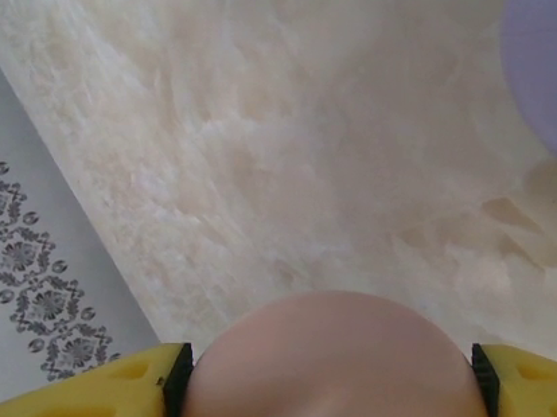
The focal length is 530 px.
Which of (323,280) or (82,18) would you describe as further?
(82,18)

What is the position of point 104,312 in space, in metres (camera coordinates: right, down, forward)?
(-0.190, 0.114, 0.610)

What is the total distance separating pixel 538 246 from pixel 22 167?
57.6 centimetres

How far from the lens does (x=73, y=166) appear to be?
0.490 metres

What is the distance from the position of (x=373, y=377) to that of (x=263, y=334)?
0.75 inches

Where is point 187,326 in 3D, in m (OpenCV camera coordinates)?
(-0.073, 0.095, 0.445)

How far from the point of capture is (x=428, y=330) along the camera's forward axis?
0.284 ft

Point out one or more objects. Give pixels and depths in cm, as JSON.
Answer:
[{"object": "pink round charging case", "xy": [334, 412], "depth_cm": 7.7}]

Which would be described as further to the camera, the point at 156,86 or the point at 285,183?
the point at 156,86

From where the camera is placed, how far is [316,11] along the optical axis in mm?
140

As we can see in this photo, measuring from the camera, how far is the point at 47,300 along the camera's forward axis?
0.588 m

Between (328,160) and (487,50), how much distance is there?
0.241ft

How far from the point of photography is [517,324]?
5.48 inches

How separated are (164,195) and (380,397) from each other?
26.4cm

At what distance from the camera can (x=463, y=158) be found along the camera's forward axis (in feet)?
0.410

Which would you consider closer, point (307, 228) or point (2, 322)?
point (307, 228)

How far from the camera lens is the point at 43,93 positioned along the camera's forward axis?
0.442m

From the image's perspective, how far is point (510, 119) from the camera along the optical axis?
10.9 cm
